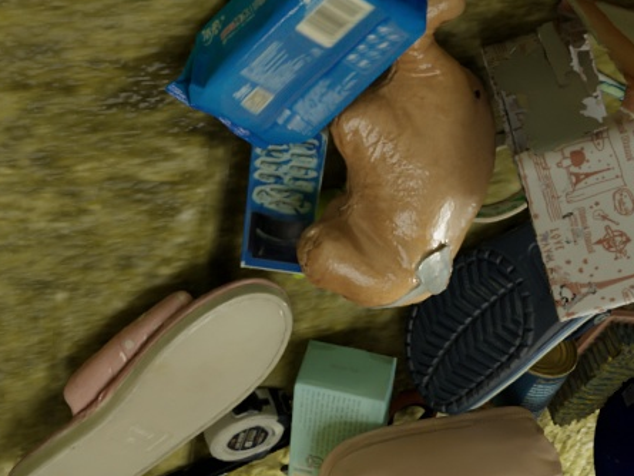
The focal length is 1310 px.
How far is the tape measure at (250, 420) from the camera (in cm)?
108.3
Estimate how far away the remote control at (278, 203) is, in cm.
88.4
